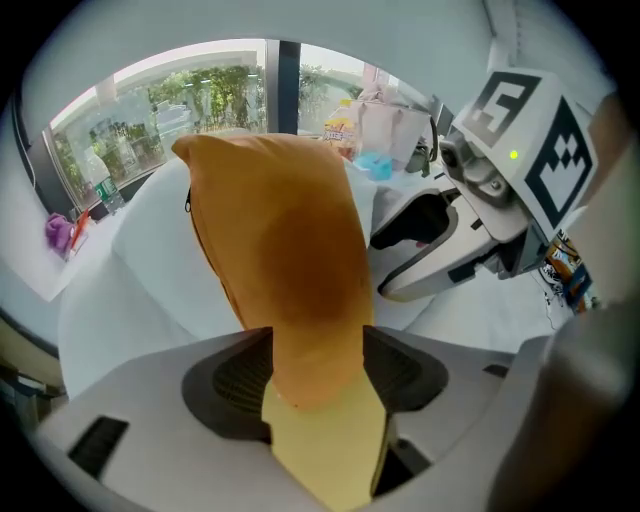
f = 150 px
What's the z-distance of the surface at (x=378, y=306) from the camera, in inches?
Around 11.7 in.
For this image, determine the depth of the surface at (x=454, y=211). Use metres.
0.089 m, roughly.
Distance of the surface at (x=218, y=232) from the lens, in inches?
4.3 in from the camera.
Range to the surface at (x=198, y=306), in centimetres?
16.6 cm from the camera.
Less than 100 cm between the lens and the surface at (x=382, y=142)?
Yes.
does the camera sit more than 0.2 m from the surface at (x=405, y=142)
Yes.
